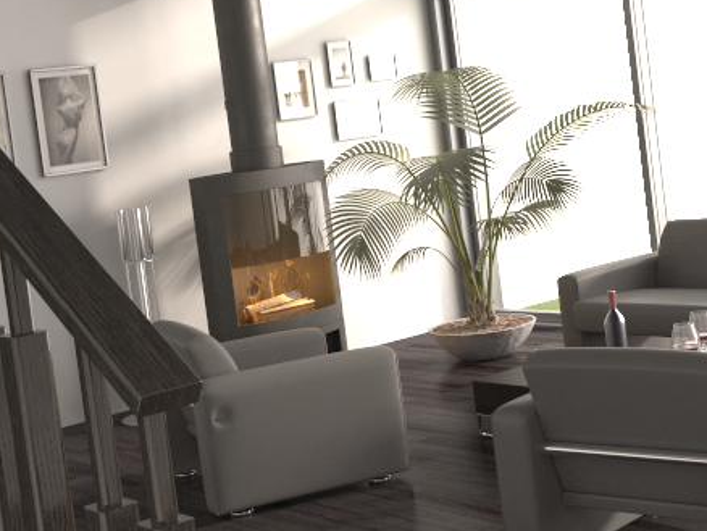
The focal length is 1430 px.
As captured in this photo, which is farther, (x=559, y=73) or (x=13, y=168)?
(x=559, y=73)

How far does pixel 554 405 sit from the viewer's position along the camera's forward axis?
4.34 m

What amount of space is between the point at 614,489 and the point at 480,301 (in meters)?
3.83

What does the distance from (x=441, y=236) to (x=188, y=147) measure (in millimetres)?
1995

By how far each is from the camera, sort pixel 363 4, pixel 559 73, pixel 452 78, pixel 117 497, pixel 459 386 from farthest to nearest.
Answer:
pixel 559 73 > pixel 363 4 > pixel 452 78 > pixel 459 386 > pixel 117 497

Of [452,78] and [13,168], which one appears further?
[452,78]

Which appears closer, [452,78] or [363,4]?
[452,78]

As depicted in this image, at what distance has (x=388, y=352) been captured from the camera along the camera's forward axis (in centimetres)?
577

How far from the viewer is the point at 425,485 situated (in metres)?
5.70

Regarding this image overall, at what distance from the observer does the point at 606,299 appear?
7.05 m

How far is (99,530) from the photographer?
59.6 inches

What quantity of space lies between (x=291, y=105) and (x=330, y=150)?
0.40 m

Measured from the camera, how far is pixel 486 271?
9451 millimetres

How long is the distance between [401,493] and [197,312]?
2930 millimetres

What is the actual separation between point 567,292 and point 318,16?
2.63 meters

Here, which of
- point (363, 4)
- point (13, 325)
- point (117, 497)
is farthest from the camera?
point (363, 4)

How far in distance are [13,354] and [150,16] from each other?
6665 mm

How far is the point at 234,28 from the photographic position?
768 centimetres

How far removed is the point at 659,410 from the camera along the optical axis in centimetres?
410

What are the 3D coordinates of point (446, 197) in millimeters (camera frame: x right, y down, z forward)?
(594, -435, 9118)

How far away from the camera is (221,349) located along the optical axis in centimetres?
565

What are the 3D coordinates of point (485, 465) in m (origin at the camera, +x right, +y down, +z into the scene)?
(0.54, 0.81, 5.87)

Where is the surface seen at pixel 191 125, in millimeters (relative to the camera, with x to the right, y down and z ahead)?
(-936, -812, 8235)
